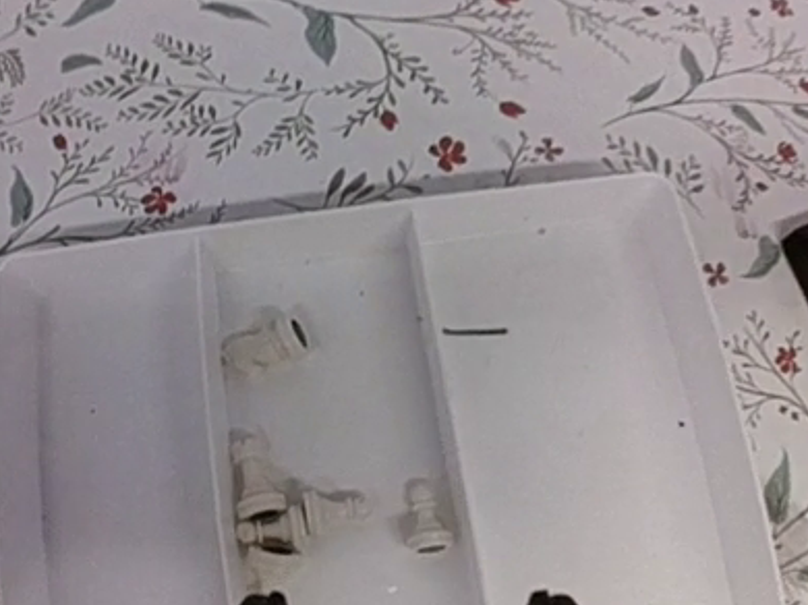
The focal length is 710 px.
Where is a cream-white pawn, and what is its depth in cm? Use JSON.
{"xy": [427, 537], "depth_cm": 23.8}
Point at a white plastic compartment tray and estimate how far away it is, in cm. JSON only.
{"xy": [581, 438], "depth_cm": 25.8}
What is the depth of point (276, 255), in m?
0.274
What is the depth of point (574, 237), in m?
0.285
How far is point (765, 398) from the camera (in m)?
0.268
